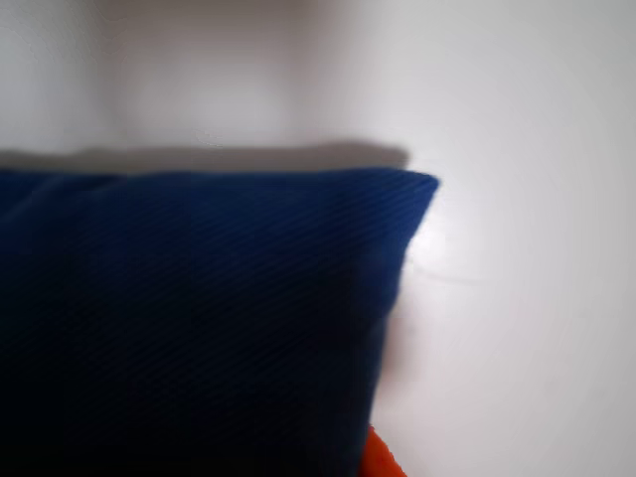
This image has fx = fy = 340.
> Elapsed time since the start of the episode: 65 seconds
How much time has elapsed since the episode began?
65 seconds
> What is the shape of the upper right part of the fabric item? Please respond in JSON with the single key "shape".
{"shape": "pointed corner"}
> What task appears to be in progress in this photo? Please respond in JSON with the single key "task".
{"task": "handling or approaching an item on a pale, smooth surface"}
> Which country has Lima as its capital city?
Lima is the capital city of Peru.
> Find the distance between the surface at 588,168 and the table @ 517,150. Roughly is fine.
Approx. 29 millimetres
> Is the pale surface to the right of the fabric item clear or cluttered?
The pale surface to the right of the fabric item is mostly clear.
